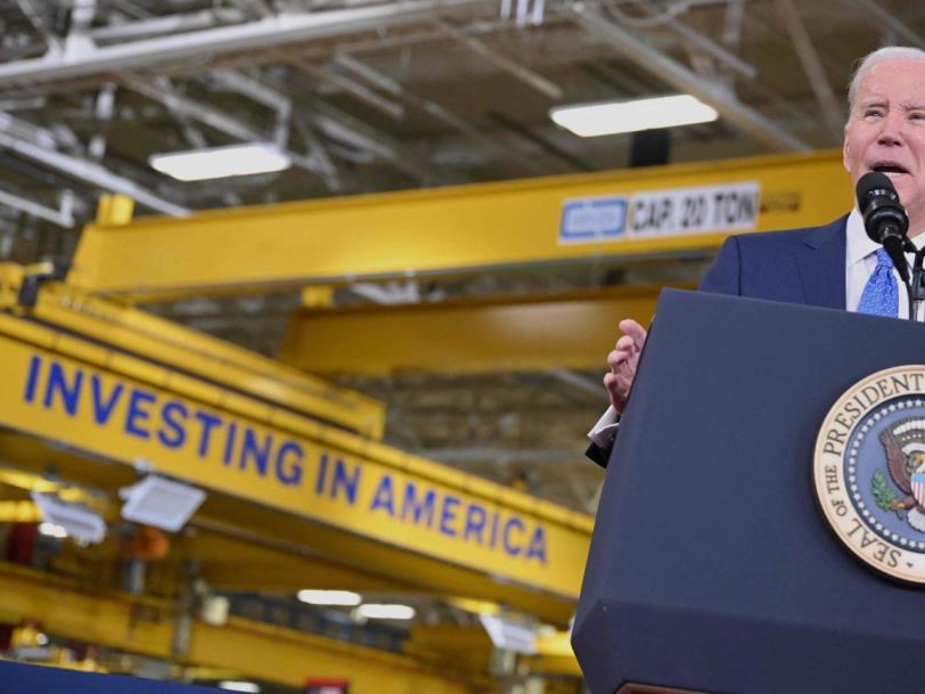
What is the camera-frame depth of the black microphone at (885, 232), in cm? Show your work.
Opposite edges: (862, 175), (908, 279)
Real size across the line of sight ≈ 13.6 cm
Size in pixels = √((908 - 862)² + (279 - 175)²) = 114 px
Focal length ≈ 1830 px
Distance = focal length · real size / size in pixels = 1830 · 13.6 / 114 = 218.3 cm
